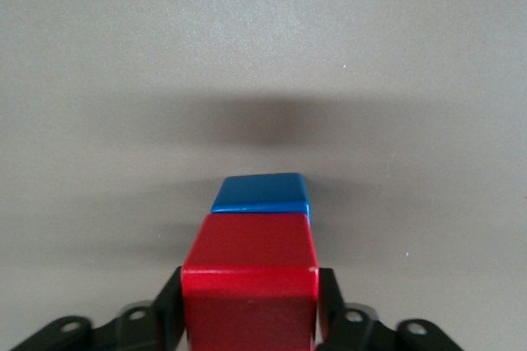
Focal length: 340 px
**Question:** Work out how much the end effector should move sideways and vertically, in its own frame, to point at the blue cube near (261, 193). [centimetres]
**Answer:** 0.1 cm to the right, then 4.0 cm up.

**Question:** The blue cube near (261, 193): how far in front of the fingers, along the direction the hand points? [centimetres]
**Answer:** Approximately 2.5 cm.

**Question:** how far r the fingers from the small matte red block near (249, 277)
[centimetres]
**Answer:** Approximately 4.5 cm.

